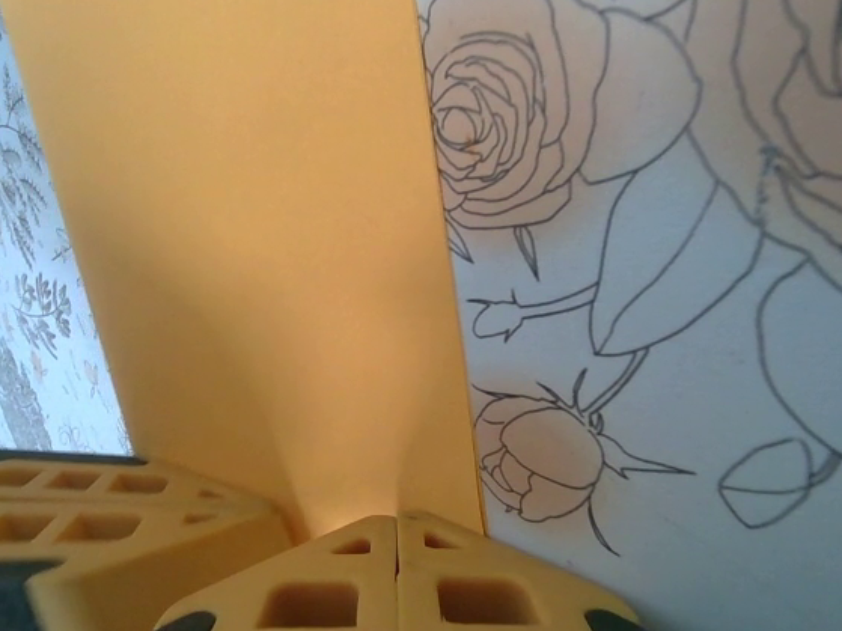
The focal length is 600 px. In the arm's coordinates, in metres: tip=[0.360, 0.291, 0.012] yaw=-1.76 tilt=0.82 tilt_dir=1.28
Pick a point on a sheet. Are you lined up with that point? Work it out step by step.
Sheet: pixel (244, 225)
Where the gripper would land, going straight down: (406, 540)
Gap right in the picture ≈ -0.032 m
Gap up in the picture ≈ 0.047 m
Picture right, in the arm's axes = (cos(yaw), sin(yaw)) = (cos(-1.76), sin(-1.76)) = (-0.188, -0.982)
Picture up, in the arm's axes = (-sin(yaw), cos(yaw)) = (0.982, -0.188)
Move = gap right × picture right + gap up × picture up = -0.032 × (-0.188, -0.982) + 0.047 × (0.982, -0.188) = (0.052, 0.023) m
New position = tip + move = (0.360, 0.291) + (0.052, 0.023) = (0.412, 0.314) m
Distance to move = √(0.052² + 0.023²) = 0.057 m
Lined up (within 0.02 m)? 0.057 ≥ 0.02, so no
